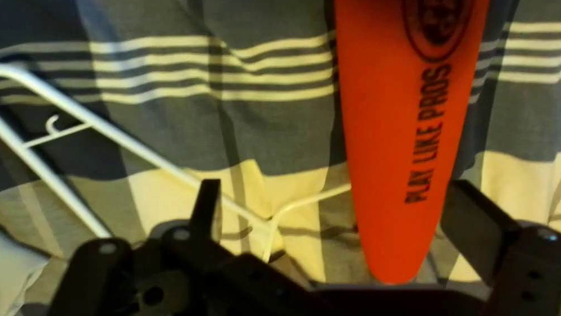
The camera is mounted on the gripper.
Find the distance between point <523, 72> and the camera. [inches] A rough figure will do. Answer in a sentence.

I'd estimate 11 inches.

What's the z-distance of point <305, 285> from the camera? [inches] A rough figure will do. Tell me briefly.

Depth: 16 inches.

Estimate how far the bat @ <395, 135> lies from point <489, 122> in the physical scene. [inches] A rough figure will do. Tell me briefly.

approx 4 inches

Tell me by how much point <420, 221> is farther from the camera than point <302, 113>. [inches] A rough figure will do. Tell me briefly.

Around 2 inches deeper.

What is the true 3D distance from point <523, 72> to point <302, 113>? [inches] A rough figure will do. Tell me briefly.

6 inches or so.

